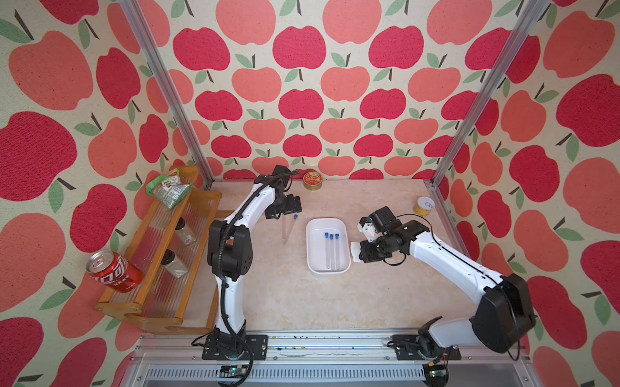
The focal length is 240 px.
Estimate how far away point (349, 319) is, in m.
0.81
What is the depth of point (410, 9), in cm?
74.8
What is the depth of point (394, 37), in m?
0.80
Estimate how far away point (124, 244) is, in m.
0.68
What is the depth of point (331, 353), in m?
0.75
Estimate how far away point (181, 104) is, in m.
0.95
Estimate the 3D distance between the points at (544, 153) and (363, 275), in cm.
67.3
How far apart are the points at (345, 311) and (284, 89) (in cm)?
86.0
